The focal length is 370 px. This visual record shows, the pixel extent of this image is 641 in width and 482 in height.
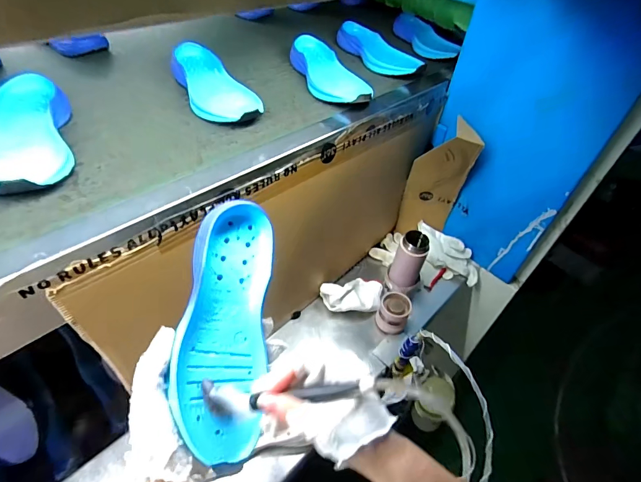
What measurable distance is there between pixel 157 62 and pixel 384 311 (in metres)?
0.677

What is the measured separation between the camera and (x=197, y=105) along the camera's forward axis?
22.45 inches

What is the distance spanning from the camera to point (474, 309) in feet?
3.468

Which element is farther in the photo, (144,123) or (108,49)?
(108,49)

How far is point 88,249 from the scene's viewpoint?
1.316 ft

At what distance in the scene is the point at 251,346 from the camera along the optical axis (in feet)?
1.279

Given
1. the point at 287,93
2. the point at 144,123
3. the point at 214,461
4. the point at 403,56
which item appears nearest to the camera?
the point at 214,461

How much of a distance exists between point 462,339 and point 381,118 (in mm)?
787

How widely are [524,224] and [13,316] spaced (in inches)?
34.20

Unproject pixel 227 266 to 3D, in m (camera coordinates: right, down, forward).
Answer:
(-0.096, 0.026, 0.394)

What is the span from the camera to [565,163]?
2.241 feet

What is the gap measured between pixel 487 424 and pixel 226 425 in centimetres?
37.4

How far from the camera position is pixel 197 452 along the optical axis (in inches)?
13.16

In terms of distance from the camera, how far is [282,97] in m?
0.659

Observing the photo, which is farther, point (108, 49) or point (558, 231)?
point (558, 231)

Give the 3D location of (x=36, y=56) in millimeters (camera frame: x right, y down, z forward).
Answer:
(-501, -328, 675)

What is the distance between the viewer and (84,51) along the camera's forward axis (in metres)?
0.690

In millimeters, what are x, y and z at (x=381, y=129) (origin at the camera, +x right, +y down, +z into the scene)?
(112, -201, 654)

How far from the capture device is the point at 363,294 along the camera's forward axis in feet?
2.816

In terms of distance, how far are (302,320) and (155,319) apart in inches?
16.82

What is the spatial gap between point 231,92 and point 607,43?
0.609m

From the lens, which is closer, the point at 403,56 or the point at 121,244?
the point at 121,244

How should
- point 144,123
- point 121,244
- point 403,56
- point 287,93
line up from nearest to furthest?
point 121,244 → point 144,123 → point 287,93 → point 403,56
